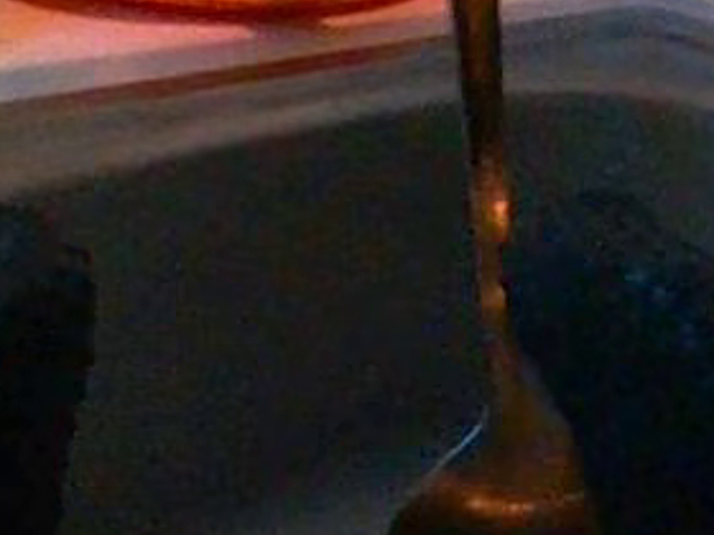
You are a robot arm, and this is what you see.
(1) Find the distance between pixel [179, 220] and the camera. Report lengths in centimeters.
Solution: 27.6 centimeters.
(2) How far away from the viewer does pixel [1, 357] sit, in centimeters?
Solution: 7.5 centimeters.
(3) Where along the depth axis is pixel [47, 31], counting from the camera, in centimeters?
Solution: 32.5 centimeters.
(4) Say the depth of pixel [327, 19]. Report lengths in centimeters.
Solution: 36.4 centimeters.
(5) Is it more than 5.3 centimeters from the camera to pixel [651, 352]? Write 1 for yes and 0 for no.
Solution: 1
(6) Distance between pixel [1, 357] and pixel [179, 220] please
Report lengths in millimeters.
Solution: 203 millimeters.
